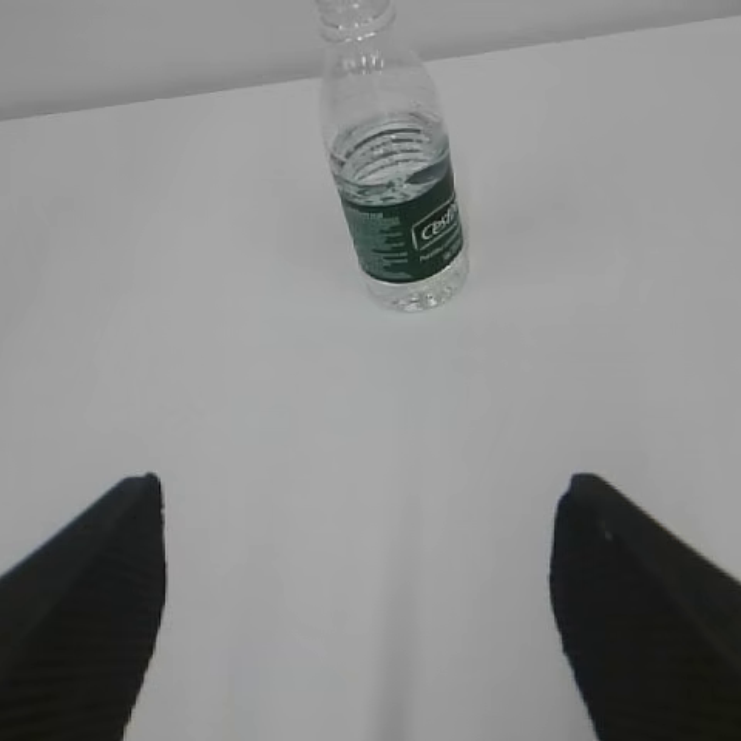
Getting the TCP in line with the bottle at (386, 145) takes 20 mm right and 12 mm up.
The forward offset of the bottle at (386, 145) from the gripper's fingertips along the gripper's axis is 251 mm.
